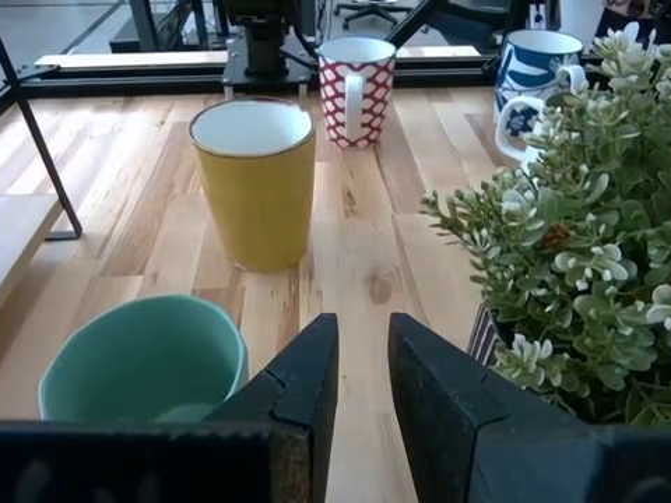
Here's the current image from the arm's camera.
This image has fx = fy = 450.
estimated width of the yellow-patterned mug near (x=250, y=132) - 3.2 inches
the yellow-patterned mug near (x=250, y=132) length - 5.5 inches
farther object (the teal mug near (x=148, y=368) | the handle near (x=354, y=81)) - the handle
depth to the yellow-patterned mug near (x=250, y=132) - 13.7 inches
range the yellow-patterned mug near (x=250, y=132) to the teal mug near (x=148, y=368) - 7.5 inches
